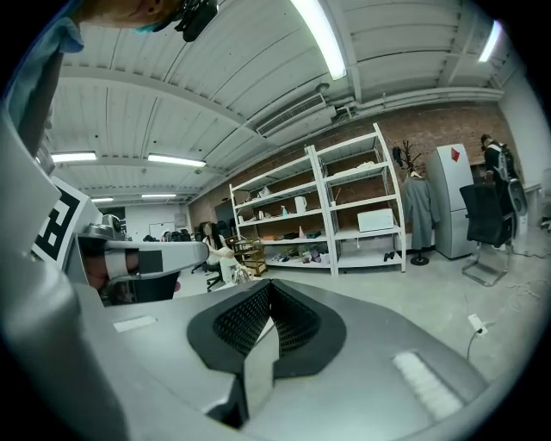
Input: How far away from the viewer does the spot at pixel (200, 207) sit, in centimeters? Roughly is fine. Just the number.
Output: 506
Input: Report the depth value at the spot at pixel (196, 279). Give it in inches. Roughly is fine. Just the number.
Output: 92
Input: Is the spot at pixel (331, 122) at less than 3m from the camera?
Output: Yes
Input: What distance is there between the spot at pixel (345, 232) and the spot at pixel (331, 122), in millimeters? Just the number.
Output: 1930
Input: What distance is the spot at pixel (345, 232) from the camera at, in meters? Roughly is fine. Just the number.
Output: 1.80
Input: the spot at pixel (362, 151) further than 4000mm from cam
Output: No
